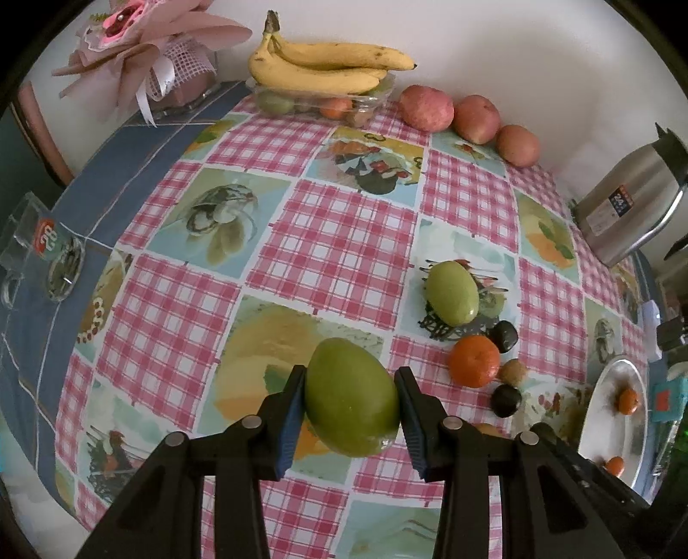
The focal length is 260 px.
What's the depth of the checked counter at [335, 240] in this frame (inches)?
~8.6 inches
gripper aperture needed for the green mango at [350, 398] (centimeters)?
~3.6 centimeters
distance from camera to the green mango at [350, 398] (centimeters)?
~8.8 centimeters
